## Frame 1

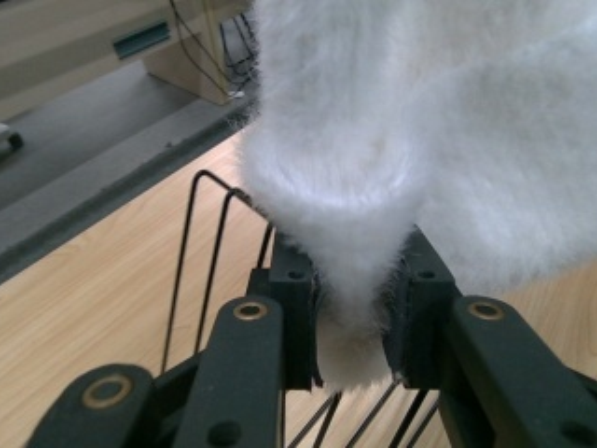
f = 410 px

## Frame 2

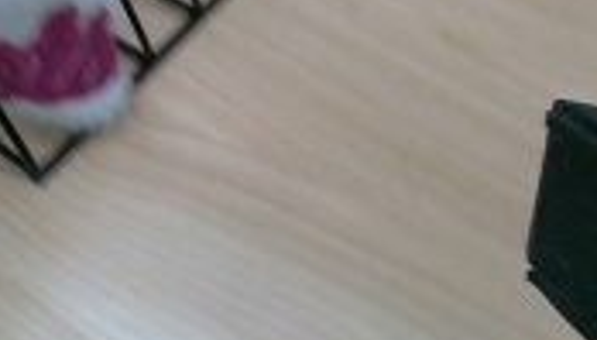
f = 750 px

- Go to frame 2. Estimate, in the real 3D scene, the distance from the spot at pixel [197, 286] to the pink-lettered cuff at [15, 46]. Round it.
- 10 cm.
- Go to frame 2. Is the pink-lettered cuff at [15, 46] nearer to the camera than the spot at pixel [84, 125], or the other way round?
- The pink-lettered cuff at [15, 46].
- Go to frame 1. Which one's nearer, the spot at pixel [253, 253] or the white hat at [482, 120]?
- The white hat at [482, 120].
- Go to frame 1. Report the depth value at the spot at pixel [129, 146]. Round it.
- 157 cm.
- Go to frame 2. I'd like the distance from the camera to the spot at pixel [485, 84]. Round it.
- 30 cm.
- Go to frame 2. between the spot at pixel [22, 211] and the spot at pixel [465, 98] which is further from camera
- The spot at pixel [465, 98].
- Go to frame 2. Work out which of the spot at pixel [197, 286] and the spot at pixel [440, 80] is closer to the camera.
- The spot at pixel [197, 286].
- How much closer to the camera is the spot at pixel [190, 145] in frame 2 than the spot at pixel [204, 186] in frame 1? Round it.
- 22 cm.
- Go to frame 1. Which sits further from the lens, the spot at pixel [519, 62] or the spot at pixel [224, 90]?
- The spot at pixel [224, 90].
